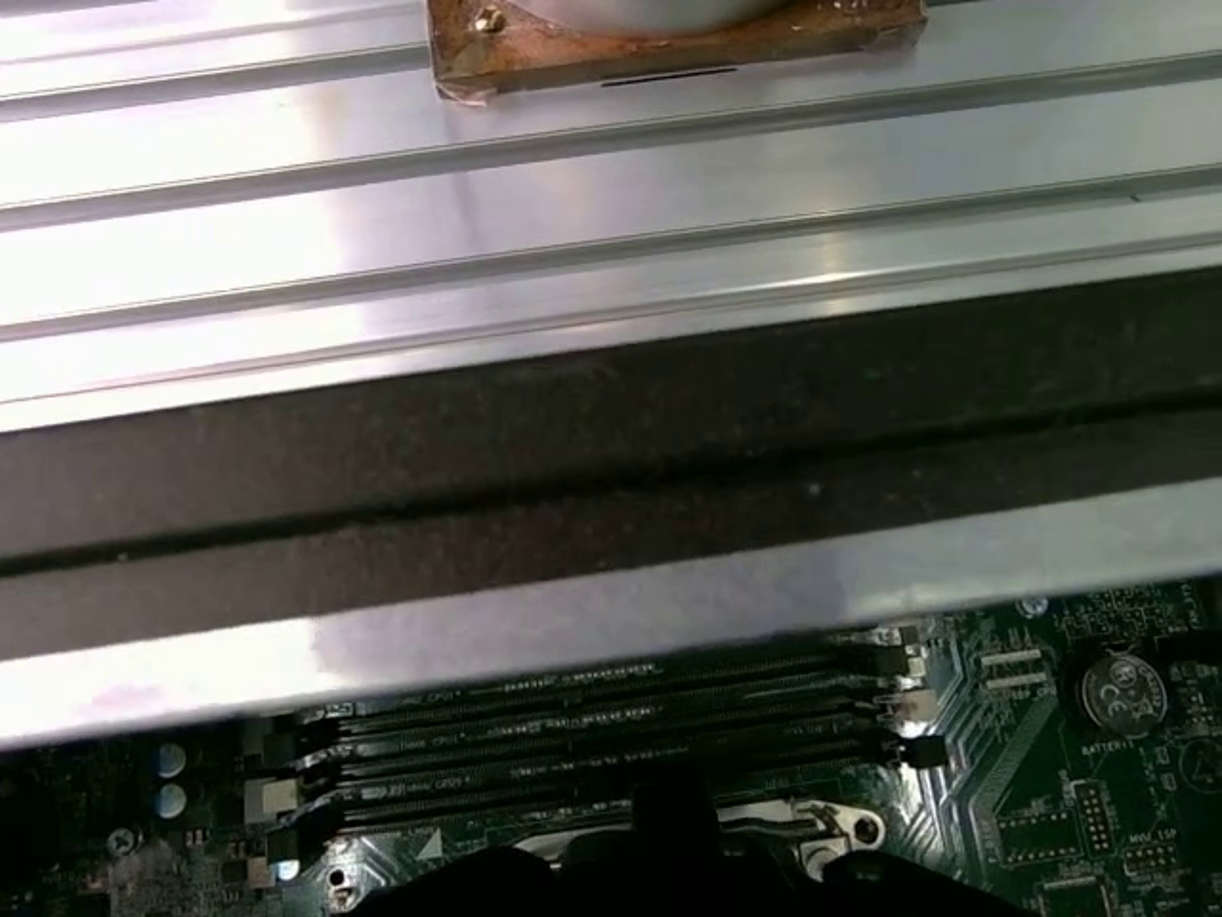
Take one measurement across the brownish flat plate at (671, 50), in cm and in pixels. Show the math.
True span ≈ 13.6 cm
Edge pixels: (432, 50), (850, 50)
Apparent span = 850 − 432 = 418 px
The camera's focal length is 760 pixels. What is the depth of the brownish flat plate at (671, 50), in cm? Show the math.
Distance = focal length × true span / apparent span = 760 × 13.6 / 418 = 24.7 cm
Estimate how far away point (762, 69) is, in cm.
24.5
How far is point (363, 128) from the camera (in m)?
0.24
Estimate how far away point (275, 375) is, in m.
0.23
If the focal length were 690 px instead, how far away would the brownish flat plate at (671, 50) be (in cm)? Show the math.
Distance = focal length × true span / apparent span = 690 × 13.6 / 418 = 22.4 cm
